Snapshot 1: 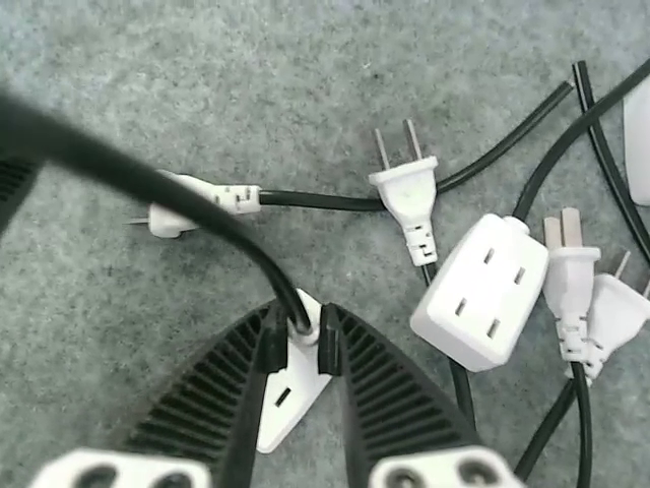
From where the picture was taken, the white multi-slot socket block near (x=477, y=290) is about 14.6 centimetres away.
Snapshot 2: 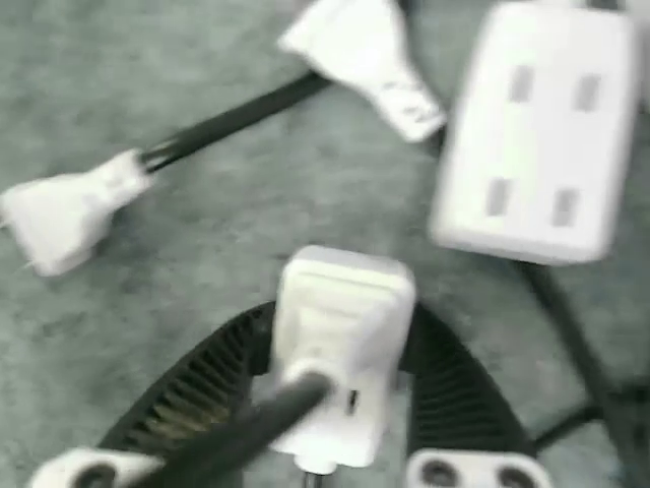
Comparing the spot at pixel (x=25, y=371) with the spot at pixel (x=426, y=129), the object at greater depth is the spot at pixel (x=25, y=371).
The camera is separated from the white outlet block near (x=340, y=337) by 10.8 centimetres.
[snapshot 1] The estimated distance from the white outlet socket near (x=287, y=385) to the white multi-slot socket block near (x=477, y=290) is 7.1 centimetres.
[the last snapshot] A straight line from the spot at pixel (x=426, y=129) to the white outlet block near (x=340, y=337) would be 5.6 centimetres long.
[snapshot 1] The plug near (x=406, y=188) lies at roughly 15.7 centimetres from the camera.
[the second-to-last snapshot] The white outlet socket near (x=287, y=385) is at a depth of 15.8 centimetres.
